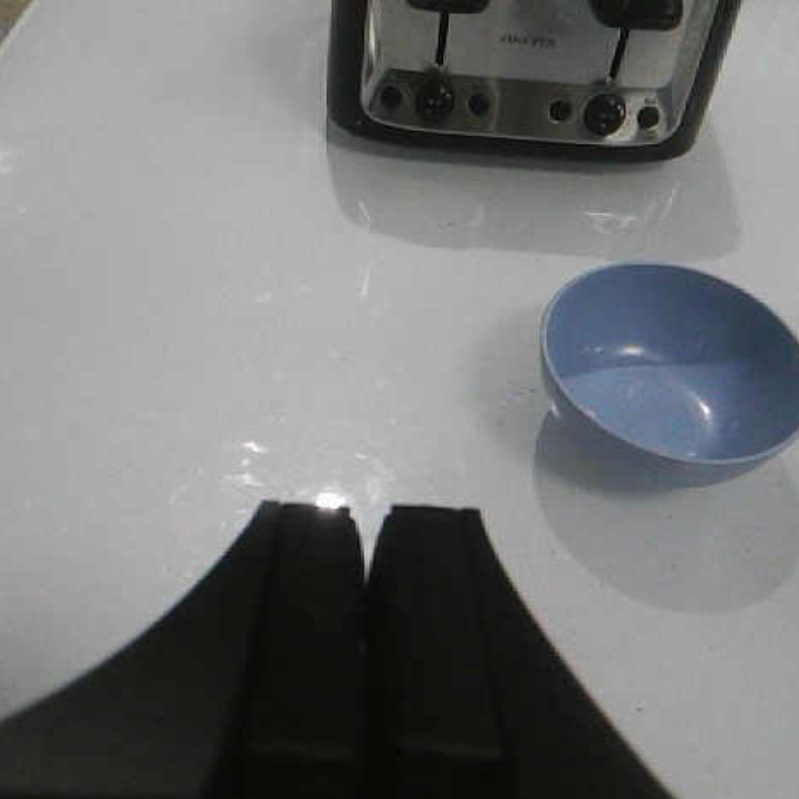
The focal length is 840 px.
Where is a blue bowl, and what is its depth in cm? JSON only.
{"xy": [672, 370], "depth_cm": 48.1}
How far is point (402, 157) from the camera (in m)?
0.616
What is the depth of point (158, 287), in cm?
51.8
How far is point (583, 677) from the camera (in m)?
0.372
